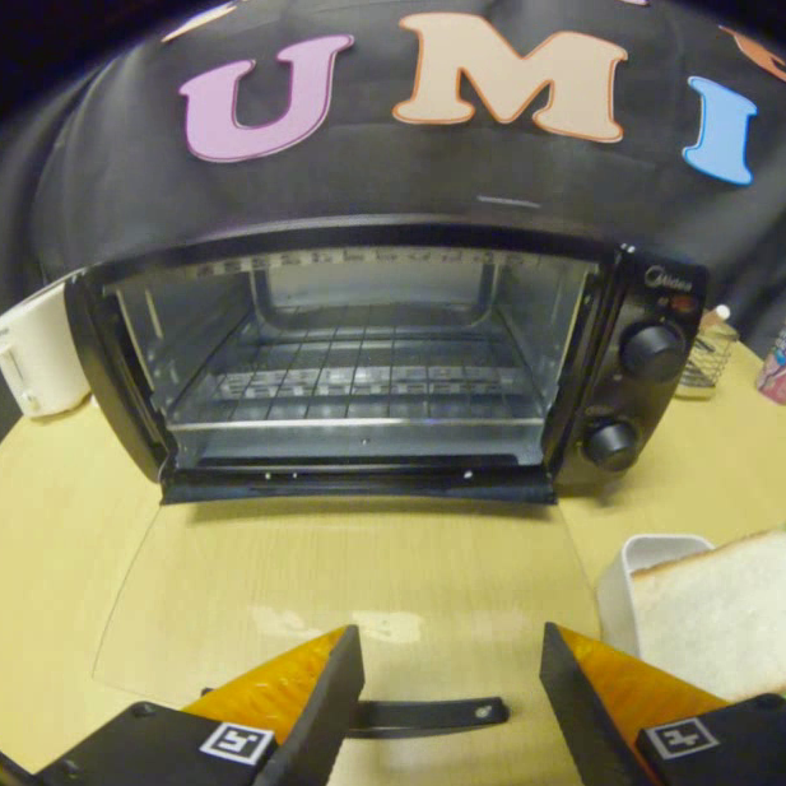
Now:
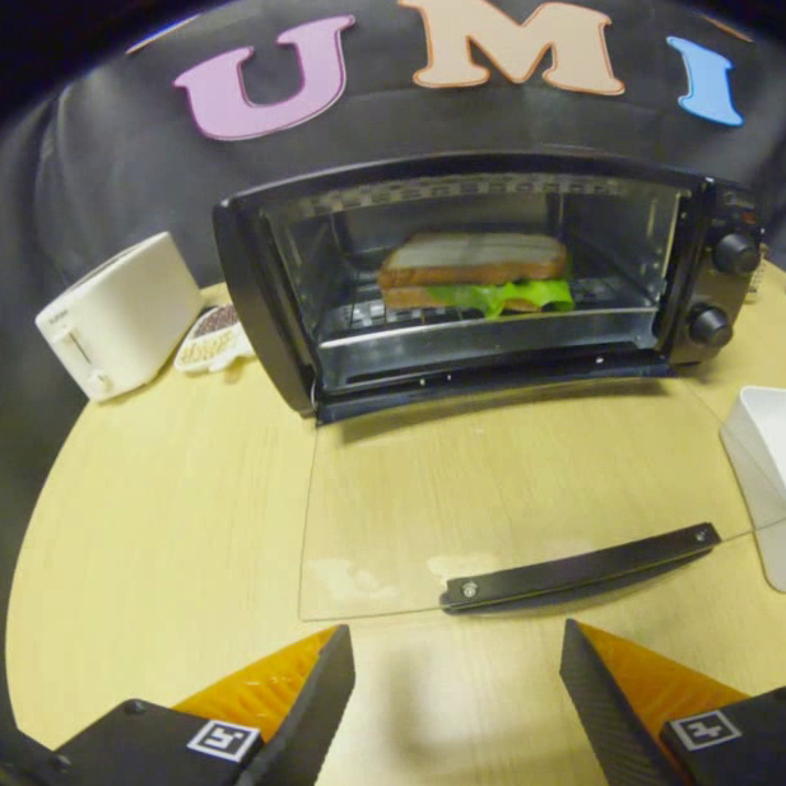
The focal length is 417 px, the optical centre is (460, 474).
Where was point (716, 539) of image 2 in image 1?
[505, 714]
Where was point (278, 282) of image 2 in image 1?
[122, 360]
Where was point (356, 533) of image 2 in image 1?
[172, 621]
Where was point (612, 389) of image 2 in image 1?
[480, 508]
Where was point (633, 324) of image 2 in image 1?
[517, 435]
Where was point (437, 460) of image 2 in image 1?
[263, 563]
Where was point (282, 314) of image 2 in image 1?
[126, 391]
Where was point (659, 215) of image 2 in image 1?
[563, 301]
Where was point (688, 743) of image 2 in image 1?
on the gripper
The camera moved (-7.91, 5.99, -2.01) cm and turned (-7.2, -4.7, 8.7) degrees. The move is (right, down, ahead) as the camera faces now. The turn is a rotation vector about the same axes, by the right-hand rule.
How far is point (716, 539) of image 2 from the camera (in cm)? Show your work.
Same point in image 1: (505, 714)
Lens distortion: too large to triangulate
Depth ≈ 18.8 cm
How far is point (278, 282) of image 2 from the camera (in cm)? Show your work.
Same point in image 1: (122, 360)
Lens distortion: too large to triangulate
Depth ≈ 20.1 cm
